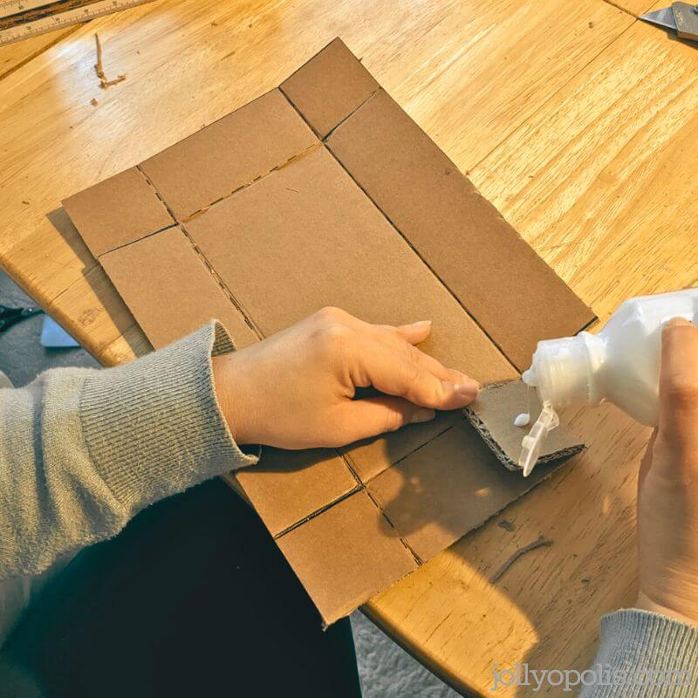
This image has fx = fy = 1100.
Out of the white glue bottle cap at 567,370 and the spot at pixel 437,218, closest to the camera is the white glue bottle cap at 567,370.
The actual distance between the white glue bottle cap at 567,370 and the corrugated cardboard at 362,257 is close to fifteen centimetres.
Between the spot at pixel 390,481 and the spot at pixel 437,218, the distance is sixteen centimetres.
In the real scene, the spot at pixel 398,458 and the spot at pixel 249,421 are separated by eight centimetres, point to point.
The estimated depth of the corrugated cardboard at 362,257 from the camera is sixty-four centimetres.
The range from the camera to the spot at pixel 398,458 is fifty-nine centimetres.
